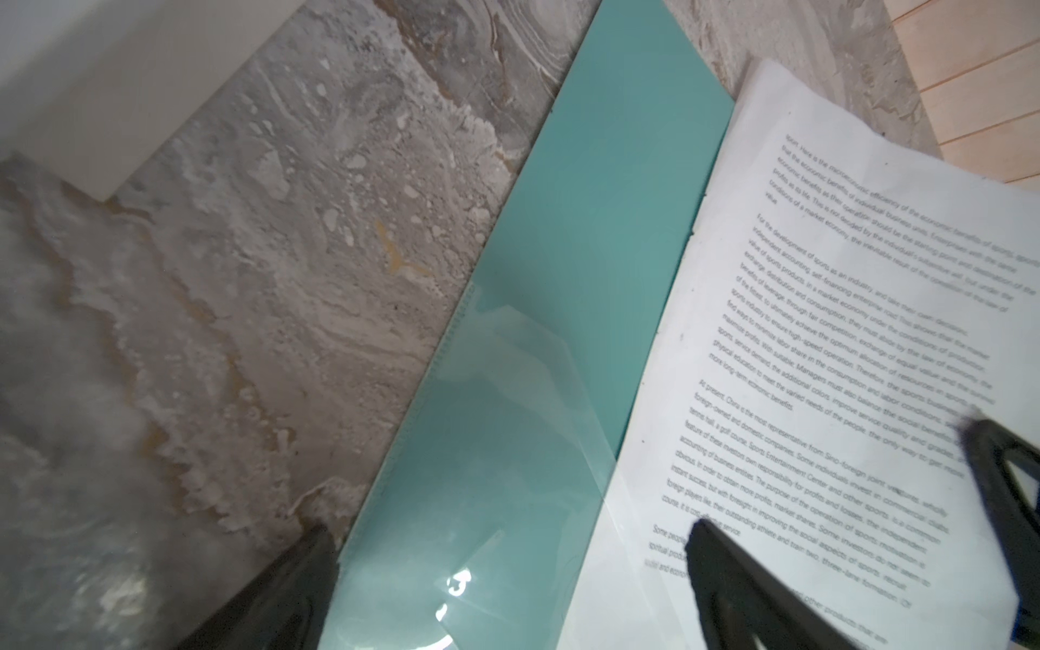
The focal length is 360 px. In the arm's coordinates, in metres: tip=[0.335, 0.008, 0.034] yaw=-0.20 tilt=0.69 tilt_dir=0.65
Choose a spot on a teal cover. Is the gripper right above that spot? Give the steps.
Teal cover: pixel (463, 551)
Going straight down, the gripper lands at: (468, 505)
Gap right in the picture ≈ -0.001 m
Gap up in the picture ≈ -0.014 m
Picture right, in the arm's axes = (cos(yaw), sin(yaw)) = (cos(-0.20), sin(-0.20)) = (0.980, -0.199)
Picture up, in the arm's axes = (-sin(yaw), cos(yaw)) = (0.199, 0.980)
Move = gap right × picture right + gap up × picture up = -0.001 × (0.980, -0.199) + (-0.014) × (0.199, 0.980) = (-0.004, -0.014) m
Goal = tip + move = (0.335, 0.008) + (-0.004, -0.014) = (0.331, -0.006) m
Length of the move = √((-0.004)² + (-0.014)²) = 0.015 m
Lined up (within 0.02 m)? 0.015 < 0.02, so yes
